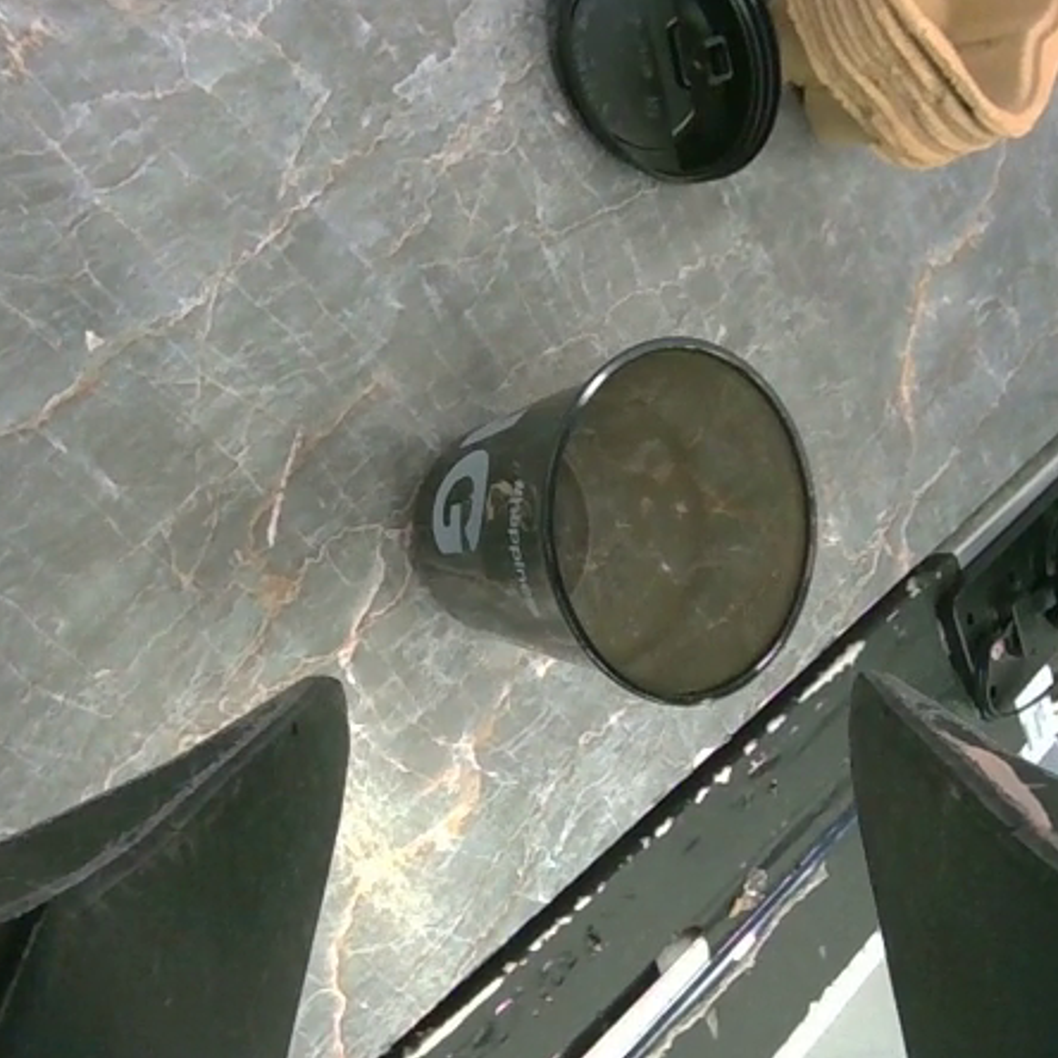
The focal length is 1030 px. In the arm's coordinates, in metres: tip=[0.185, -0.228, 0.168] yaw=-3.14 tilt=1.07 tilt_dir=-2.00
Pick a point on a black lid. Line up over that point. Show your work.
Black lid: pixel (663, 55)
Where the gripper would land: (234, 662)
Offset right in the picture ≈ 0.140 m
Offset up in the picture ≈ 0.206 m
Picture right, in the arm's axes = (cos(yaw), sin(yaw)) = (cos(-3.14), sin(-3.14)) = (-1.000, -0.002)
Picture up, in the arm's axes = (-sin(yaw), cos(yaw)) = (0.002, -1.000)
Move = offset right × picture right + offset up × picture up = 0.140 × (-1.000, -0.002) + 0.206 × (0.002, -1.000) = (-0.140, -0.206) m
Goal = tip + move = (0.185, -0.228) + (-0.140, -0.206) = (0.045, -0.434) m
Length of the move = √((-0.140)² + (-0.206)²) = 0.249 m
Already lined up (within 0.02 m)? 0.249 ≥ 0.02, so no
